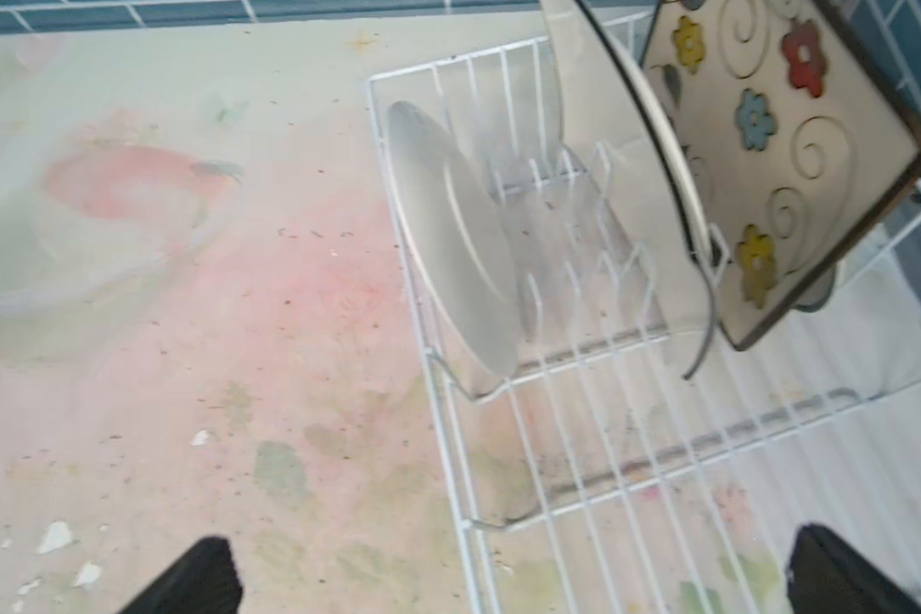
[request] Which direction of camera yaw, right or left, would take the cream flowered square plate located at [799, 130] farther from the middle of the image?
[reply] left
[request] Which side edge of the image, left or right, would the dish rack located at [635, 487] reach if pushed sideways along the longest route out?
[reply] left
